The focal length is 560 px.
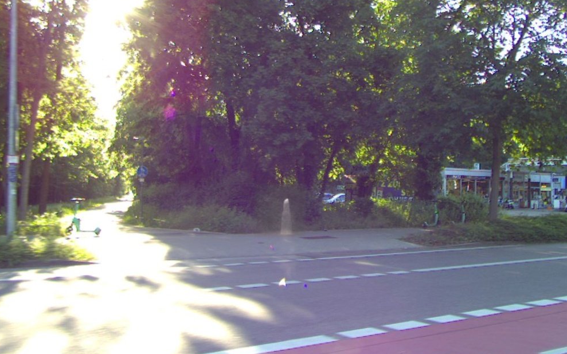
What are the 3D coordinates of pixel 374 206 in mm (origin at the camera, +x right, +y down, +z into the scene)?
(4131, 1330, 26666)

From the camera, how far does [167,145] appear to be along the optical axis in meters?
39.0

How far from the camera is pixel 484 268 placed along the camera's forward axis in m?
11.3

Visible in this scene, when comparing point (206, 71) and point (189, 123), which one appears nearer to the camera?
point (206, 71)

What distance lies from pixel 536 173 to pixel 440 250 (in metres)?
62.8

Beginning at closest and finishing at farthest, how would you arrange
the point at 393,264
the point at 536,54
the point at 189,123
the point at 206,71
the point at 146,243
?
the point at 393,264, the point at 146,243, the point at 536,54, the point at 206,71, the point at 189,123

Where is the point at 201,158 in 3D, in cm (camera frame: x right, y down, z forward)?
(-564, -123, 3811)

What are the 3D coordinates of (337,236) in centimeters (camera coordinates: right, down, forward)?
(170, 185, 1843)

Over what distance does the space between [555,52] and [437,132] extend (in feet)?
14.5

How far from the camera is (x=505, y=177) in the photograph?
67.9 m

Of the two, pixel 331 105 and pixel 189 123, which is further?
pixel 189 123

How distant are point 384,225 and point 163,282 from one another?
50.9 feet

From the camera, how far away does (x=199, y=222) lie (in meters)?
22.3

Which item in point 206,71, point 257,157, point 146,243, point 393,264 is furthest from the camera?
point 206,71

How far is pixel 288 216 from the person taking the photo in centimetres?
2174

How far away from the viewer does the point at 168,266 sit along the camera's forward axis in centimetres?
1118

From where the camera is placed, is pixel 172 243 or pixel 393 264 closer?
pixel 393 264

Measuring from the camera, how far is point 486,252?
571 inches

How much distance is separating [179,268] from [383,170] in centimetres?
2807

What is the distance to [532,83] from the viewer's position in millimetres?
17297

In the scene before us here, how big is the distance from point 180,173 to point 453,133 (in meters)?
23.0

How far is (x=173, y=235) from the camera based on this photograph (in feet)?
57.2

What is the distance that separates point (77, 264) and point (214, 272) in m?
3.34
